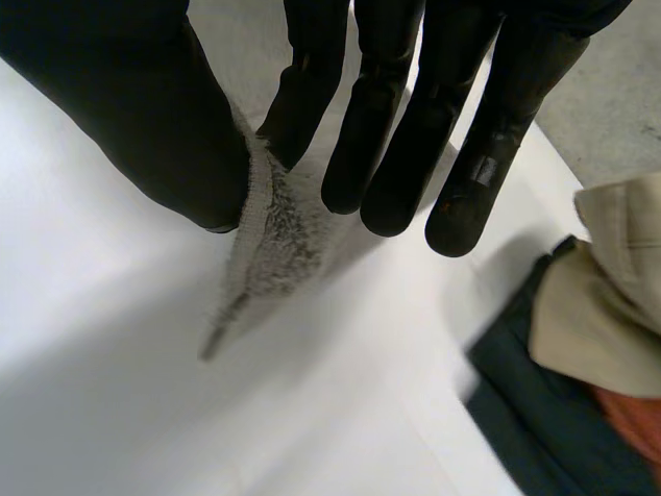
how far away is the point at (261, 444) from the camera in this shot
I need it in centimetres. ~20.8 centimetres
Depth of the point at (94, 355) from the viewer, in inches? ~7.4 inches
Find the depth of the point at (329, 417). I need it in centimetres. ~23.4 centimetres
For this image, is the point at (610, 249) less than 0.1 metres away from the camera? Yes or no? no
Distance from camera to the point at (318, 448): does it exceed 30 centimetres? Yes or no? no
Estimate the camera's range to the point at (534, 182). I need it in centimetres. ~52.7 centimetres
